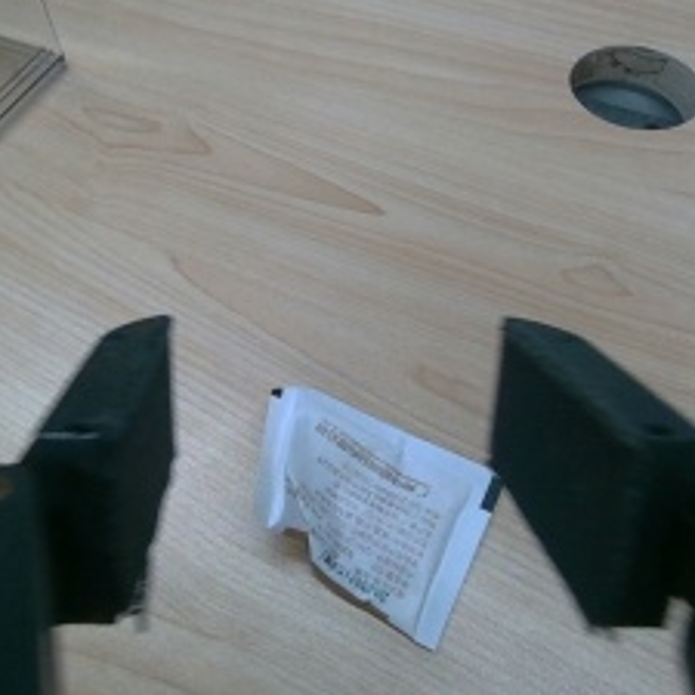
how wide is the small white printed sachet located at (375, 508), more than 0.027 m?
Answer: Yes
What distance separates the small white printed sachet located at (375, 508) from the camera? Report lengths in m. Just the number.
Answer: 0.178
